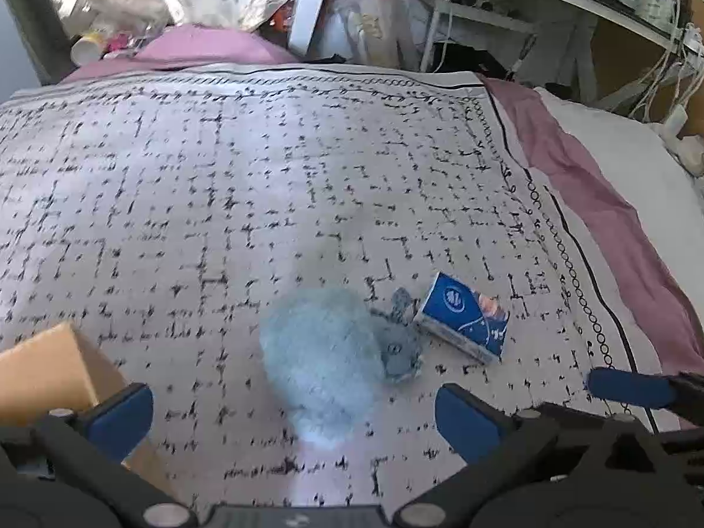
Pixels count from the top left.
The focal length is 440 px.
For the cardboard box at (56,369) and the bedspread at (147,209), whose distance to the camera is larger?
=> the bedspread
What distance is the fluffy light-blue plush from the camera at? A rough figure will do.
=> 24 cm
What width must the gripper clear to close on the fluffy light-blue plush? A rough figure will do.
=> 7 cm
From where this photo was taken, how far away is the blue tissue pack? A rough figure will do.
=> 32 cm
